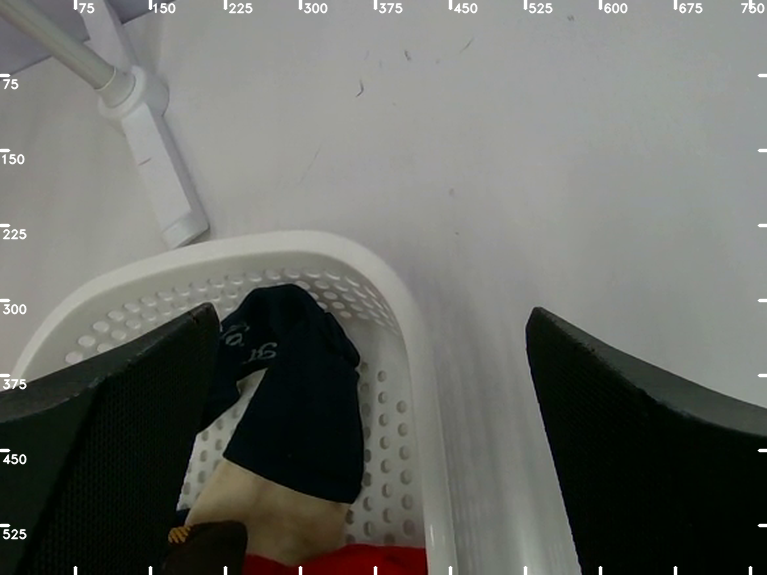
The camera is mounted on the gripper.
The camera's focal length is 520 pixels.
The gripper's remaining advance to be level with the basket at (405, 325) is 30 millimetres.
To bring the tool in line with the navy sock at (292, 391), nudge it left.
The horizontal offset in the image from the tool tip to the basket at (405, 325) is 13 millimetres to the right.
